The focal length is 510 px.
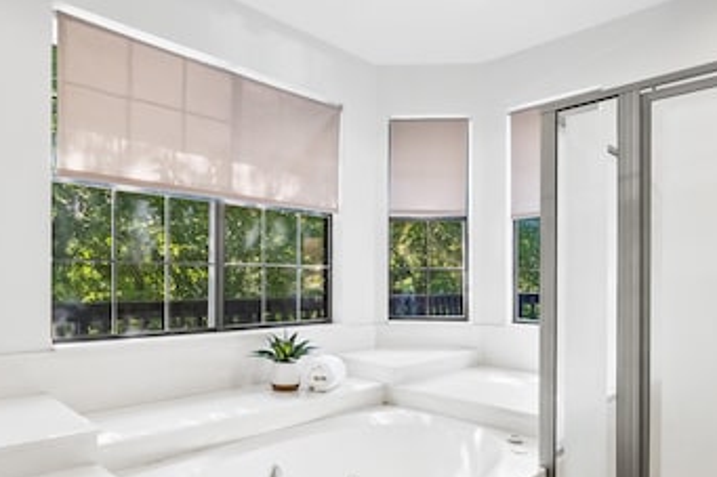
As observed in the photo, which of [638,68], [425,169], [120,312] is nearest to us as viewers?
[120,312]

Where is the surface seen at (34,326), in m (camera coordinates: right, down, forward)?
(-1.37, 0.38, 1.98)

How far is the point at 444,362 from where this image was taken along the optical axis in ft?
10.8

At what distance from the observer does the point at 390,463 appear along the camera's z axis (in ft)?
8.28

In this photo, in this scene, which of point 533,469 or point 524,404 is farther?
point 524,404

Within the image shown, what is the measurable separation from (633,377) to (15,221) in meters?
2.48

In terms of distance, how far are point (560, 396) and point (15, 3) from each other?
108 inches

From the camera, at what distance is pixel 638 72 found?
3.14 meters

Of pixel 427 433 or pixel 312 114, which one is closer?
pixel 427 433

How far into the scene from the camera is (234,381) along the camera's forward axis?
106 inches

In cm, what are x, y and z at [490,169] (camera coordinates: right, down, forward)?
(89, -45, 373)

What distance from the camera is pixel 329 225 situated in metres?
3.51

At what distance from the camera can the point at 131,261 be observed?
246cm

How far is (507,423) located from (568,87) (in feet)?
6.97

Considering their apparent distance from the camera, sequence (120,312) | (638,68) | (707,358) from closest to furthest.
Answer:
1. (707,358)
2. (120,312)
3. (638,68)

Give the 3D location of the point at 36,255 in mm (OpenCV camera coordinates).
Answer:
(-1364, 80, 2018)

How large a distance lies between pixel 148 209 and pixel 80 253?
16.3 inches

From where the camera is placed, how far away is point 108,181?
2301mm

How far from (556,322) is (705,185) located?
69 cm

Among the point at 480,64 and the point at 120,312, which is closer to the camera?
the point at 120,312

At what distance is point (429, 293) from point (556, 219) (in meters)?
1.66

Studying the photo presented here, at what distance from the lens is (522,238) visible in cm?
367

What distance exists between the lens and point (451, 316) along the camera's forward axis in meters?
3.75
